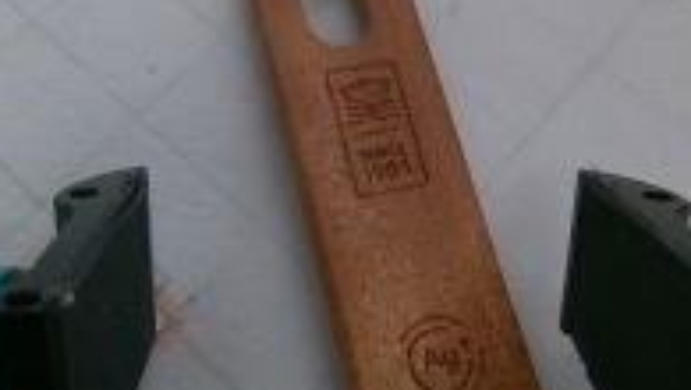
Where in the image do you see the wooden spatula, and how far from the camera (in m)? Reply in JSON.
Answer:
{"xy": [405, 278], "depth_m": 0.105}

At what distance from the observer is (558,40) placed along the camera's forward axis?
132 mm

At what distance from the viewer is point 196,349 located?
0.349 ft

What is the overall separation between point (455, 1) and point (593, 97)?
28mm

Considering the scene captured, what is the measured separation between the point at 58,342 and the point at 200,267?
4.6cm

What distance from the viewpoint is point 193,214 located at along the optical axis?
4.44 inches

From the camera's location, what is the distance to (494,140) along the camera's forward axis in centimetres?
12.4

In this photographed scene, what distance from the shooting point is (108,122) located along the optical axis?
116mm

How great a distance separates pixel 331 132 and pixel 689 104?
62 mm

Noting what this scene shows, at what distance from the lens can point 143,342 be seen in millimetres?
95

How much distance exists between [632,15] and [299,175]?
0.220 ft

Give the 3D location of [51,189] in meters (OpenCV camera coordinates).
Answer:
(-0.044, -0.001, 0.111)

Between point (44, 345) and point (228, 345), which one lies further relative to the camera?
point (228, 345)

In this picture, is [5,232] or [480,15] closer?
[5,232]

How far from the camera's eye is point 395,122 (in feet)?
0.371

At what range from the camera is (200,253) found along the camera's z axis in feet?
0.364

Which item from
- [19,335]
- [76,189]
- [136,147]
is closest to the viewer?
[19,335]

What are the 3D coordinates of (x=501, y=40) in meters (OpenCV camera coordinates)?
(0.026, -0.026, 0.130)
